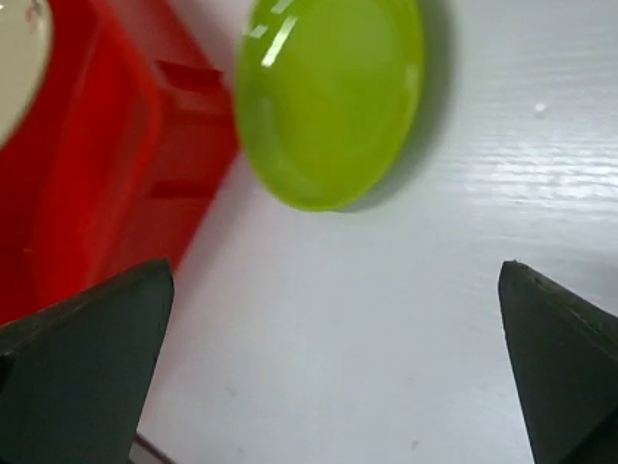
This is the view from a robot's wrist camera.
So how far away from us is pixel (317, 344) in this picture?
0.348 m

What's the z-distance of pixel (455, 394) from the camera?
0.275 m

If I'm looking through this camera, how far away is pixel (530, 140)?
0.239 m

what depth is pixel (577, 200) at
0.226 m

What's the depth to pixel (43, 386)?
0.095 m

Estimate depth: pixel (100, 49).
0.559 m

